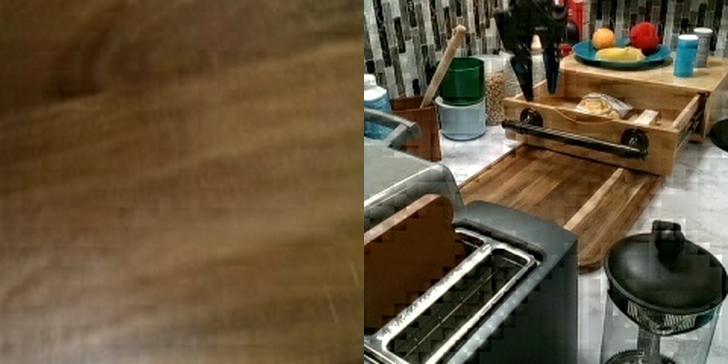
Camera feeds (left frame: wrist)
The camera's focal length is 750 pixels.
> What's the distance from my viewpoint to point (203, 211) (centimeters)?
Approximately 35.6cm
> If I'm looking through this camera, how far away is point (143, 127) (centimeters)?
Approximately 35.8cm
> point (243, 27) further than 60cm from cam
No
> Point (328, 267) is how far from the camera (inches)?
Approximately 14.3in
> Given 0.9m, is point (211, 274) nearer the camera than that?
Yes
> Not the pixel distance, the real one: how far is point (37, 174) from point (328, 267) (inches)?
Approximately 5.5in
